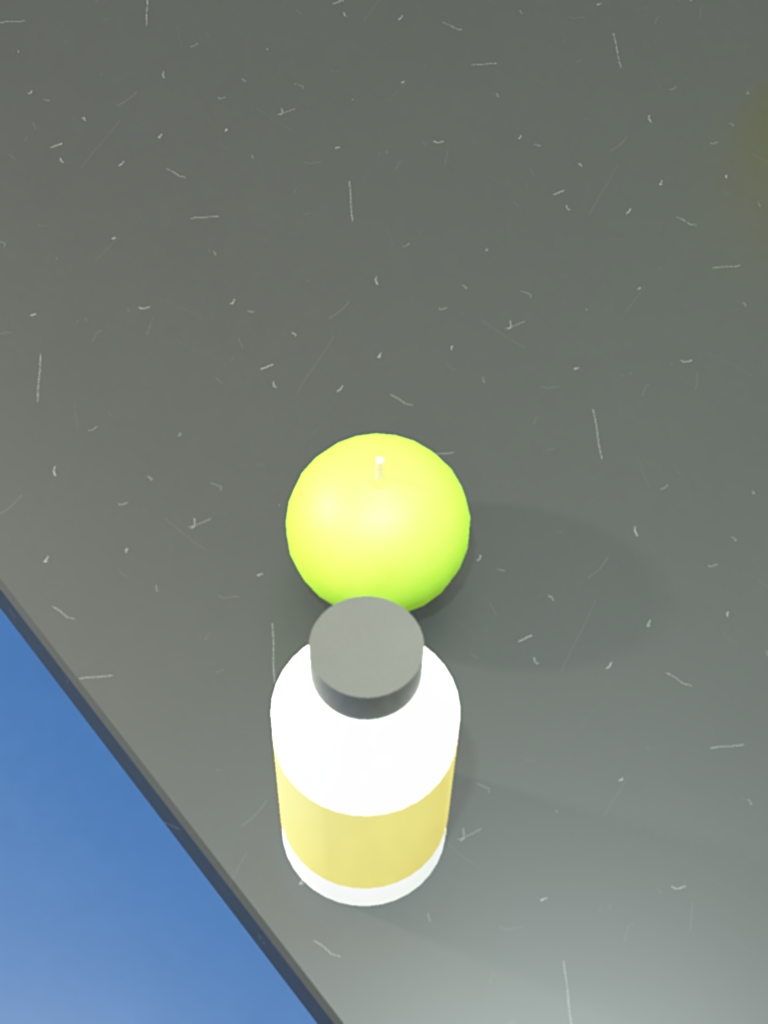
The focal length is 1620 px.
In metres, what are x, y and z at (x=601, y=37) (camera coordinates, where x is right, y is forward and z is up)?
(0.098, 0.731, 0.214)

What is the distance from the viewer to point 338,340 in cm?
63.2

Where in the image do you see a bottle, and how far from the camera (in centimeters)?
[365, 753], 43.0 centimeters

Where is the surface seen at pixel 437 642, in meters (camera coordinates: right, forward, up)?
(0.018, 0.559, -0.045)

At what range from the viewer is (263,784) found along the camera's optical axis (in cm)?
53.0

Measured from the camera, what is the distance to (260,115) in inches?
27.55

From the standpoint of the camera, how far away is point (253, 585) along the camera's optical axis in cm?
57.1

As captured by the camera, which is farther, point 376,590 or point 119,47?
point 119,47

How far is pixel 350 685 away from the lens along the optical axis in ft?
1.357

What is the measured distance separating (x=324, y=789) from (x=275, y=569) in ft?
0.487

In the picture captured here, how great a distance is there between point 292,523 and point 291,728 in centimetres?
11.4

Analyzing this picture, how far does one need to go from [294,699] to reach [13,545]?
18.0cm

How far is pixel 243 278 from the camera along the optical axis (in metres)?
0.649

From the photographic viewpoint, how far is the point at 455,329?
63.6cm

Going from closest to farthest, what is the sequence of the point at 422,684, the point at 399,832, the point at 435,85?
the point at 422,684
the point at 399,832
the point at 435,85

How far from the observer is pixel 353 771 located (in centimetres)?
43.3

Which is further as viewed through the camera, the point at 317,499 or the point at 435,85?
the point at 435,85

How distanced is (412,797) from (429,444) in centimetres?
19.1
